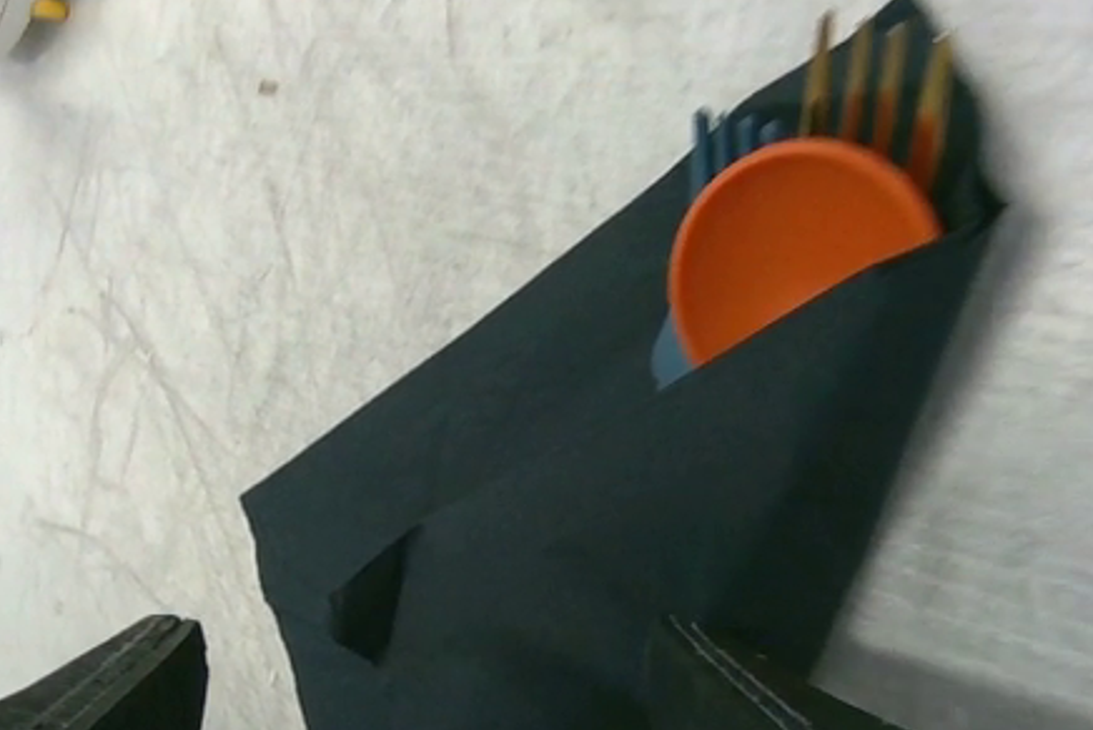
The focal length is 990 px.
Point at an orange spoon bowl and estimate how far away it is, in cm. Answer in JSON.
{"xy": [808, 214], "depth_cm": 14.8}
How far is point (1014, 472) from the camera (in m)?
0.141
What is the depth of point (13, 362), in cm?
44.9
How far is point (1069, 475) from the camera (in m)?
0.135
